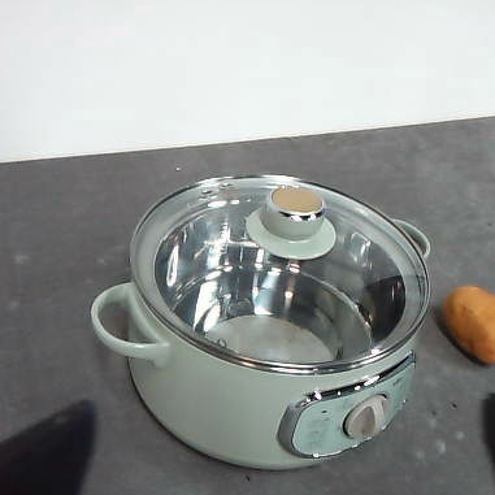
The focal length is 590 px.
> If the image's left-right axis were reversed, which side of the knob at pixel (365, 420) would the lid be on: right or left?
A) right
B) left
A)
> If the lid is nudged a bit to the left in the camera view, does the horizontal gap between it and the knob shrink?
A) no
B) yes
A)
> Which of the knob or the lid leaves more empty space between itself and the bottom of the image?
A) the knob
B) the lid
B)
